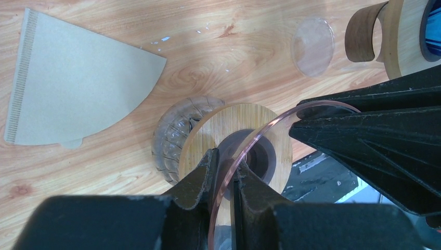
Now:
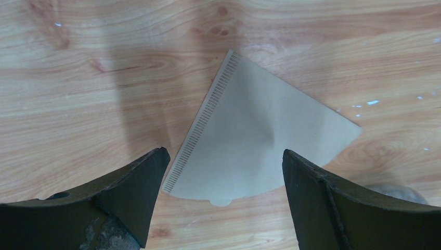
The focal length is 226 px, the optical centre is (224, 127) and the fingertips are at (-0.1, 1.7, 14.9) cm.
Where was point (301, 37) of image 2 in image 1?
out of view
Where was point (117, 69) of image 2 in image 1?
out of view
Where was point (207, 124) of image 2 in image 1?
[29, 70]
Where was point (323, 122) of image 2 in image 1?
[132, 57]
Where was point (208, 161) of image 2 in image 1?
[42, 103]
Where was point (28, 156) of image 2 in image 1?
out of view
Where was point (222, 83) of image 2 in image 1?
[30, 34]
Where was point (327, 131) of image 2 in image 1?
[139, 64]
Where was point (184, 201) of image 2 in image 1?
[35, 150]
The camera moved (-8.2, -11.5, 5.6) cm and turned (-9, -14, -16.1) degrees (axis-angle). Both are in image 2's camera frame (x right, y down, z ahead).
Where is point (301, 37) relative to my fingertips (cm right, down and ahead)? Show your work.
Same point in image 1: out of view, so can't triangulate
Estimated depth ≈ 13.7 cm
Right of the camera = (x - centre x) * depth / focal length = (301 - 224) * 13.7 / 226 = 4.7 cm
Down from the camera = (y - centre y) * depth / focal length = (37 - 127) * 13.7 / 226 = -5.5 cm
Offset = (right, down, depth) - fingertips = (4.7, -5.5, 13.7) - (-0.1, 1.7, 14.9) = (4.8, -7.2, -1.2) cm
If I closed now, would that point be between the fingertips? no
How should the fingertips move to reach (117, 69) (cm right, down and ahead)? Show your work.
Same point in image 1: out of view, so can't triangulate
Estimated depth ≈ 13.1 cm
Right of the camera = (x - centre x) * depth / focal length = (117 - 224) * 13.1 / 226 = -6.2 cm
Down from the camera = (y - centre y) * depth / focal length = (69 - 127) * 13.1 / 226 = -3.4 cm
Offset = (right, down, depth) - fingertips = (-6.2, -3.4, 13.1) - (-0.1, 1.7, 14.9) = (-6.1, -5.1, -1.8) cm
If I closed now, would that point be between the fingertips? no
